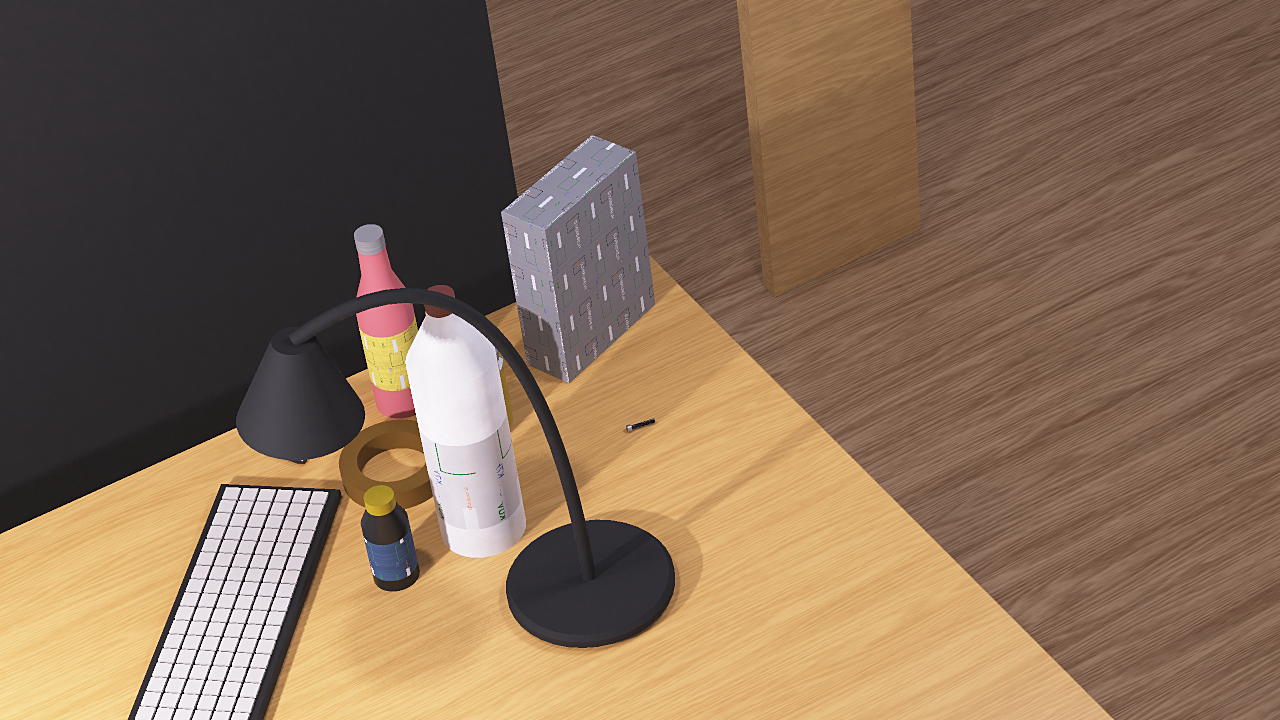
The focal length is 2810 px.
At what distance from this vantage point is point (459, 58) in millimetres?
3377

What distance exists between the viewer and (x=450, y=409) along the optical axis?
8.893ft

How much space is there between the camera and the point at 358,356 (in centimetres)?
355.3

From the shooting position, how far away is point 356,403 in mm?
2547

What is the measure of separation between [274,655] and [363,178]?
0.83 meters

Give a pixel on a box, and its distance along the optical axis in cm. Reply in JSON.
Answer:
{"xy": [579, 257], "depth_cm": 295.9}

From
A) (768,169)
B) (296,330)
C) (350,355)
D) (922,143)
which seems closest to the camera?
(296,330)

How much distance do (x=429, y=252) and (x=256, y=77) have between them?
0.38 metres

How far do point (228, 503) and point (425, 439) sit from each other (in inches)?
10.86

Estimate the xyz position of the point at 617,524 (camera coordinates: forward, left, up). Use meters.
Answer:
(2.834, 0.023, -0.166)

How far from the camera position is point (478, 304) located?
3.61 meters

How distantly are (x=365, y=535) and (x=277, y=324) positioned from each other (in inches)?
28.77

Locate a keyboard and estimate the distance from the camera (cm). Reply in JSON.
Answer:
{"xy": [238, 605], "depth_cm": 280.4}

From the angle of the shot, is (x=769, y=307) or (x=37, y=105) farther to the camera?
(x=769, y=307)

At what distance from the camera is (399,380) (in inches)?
117.31

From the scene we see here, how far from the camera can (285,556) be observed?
284.9cm

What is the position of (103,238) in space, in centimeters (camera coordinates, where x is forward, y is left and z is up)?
(325.2, 62.0, 14.0)

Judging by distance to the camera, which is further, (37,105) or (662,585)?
(37,105)

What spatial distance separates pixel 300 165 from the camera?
3342 mm
